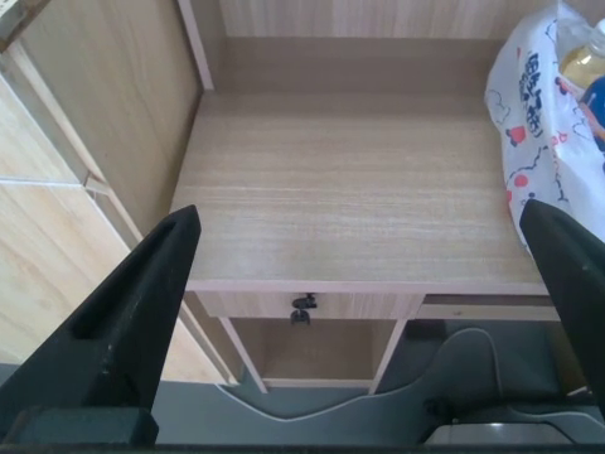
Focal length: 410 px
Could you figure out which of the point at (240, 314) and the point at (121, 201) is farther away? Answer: point at (240, 314)
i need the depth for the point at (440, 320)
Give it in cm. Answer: 101.8
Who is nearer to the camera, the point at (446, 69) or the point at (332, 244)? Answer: point at (332, 244)
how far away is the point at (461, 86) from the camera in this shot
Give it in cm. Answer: 56.4
